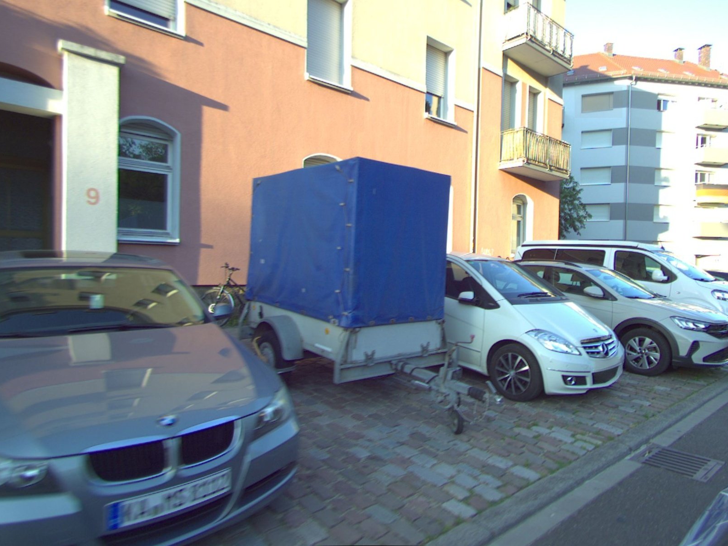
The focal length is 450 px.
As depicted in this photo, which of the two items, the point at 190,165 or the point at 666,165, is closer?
the point at 190,165

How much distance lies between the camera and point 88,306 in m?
4.66

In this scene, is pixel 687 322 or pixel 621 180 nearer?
pixel 687 322

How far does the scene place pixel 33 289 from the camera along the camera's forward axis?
14.5 feet

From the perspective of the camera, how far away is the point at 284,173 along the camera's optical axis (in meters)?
5.18

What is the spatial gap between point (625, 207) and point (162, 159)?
3551cm

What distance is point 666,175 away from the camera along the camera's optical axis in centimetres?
3527

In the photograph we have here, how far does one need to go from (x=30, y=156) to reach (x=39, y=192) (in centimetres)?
63

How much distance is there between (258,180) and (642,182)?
37283mm

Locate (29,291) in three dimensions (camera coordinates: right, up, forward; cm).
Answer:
(-321, -17, 439)

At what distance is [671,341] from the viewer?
19.9ft

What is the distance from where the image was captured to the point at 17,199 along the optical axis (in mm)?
8387

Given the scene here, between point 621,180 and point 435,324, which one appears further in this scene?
point 621,180

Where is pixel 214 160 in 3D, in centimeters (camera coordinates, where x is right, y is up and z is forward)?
(-278, 201, 843)

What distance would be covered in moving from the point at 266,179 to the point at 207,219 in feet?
10.8

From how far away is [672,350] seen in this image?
601 centimetres

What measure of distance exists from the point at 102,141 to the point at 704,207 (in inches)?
1681

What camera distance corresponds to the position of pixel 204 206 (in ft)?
27.4

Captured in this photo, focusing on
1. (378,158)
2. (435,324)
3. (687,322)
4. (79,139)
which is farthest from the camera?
(79,139)

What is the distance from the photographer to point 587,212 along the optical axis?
35.8 metres

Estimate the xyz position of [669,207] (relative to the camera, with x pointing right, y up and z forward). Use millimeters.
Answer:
(24273, 4990, 35383)

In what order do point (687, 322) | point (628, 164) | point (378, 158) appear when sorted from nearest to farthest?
point (378, 158)
point (687, 322)
point (628, 164)

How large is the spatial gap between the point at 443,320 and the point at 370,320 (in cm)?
103
